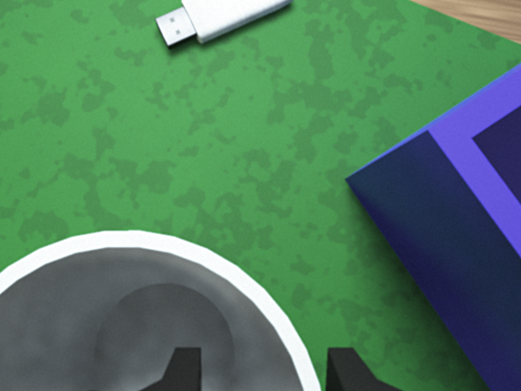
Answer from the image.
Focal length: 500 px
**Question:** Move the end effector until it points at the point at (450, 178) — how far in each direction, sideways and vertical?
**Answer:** right 1.7 inches and up 1.9 inches

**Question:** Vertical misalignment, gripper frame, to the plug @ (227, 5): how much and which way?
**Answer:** up 3.7 inches

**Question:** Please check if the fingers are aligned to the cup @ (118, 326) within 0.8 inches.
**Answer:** no

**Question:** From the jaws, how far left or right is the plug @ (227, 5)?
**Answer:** left 0.3 inches

